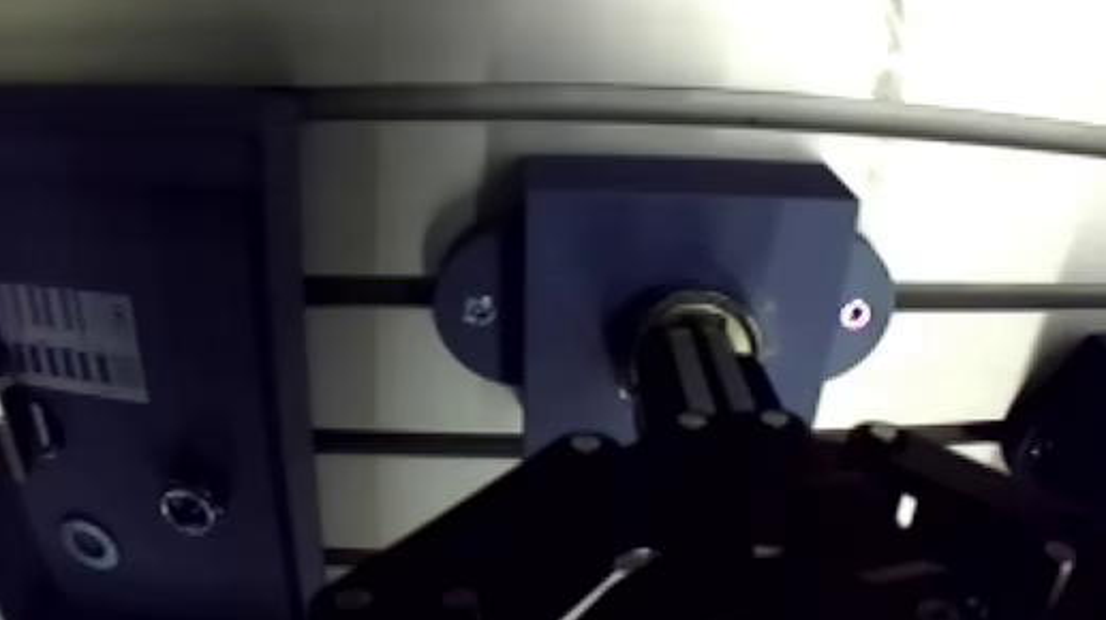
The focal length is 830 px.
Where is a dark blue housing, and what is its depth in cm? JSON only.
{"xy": [589, 238], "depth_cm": 17.7}
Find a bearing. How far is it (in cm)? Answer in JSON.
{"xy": [700, 308], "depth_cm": 17.9}
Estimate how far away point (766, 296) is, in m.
0.184
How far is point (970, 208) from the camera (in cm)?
20.0
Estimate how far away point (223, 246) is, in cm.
19.5
